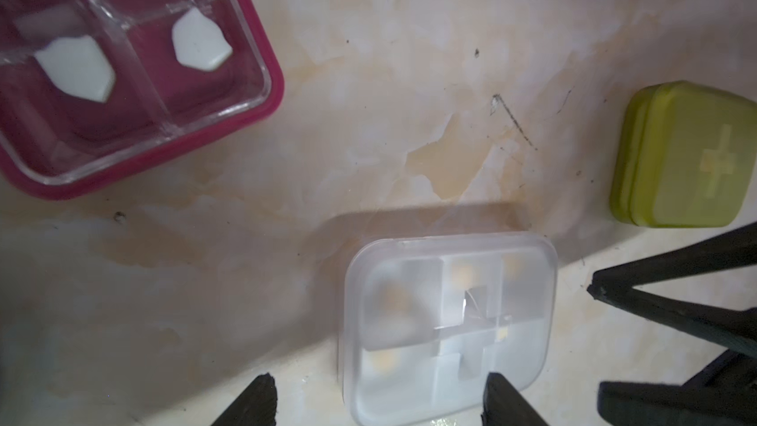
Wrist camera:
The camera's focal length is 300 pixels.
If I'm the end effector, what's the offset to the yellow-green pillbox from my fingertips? Right: 15.8 cm, then up: 5.1 cm, then forward: 8.9 cm
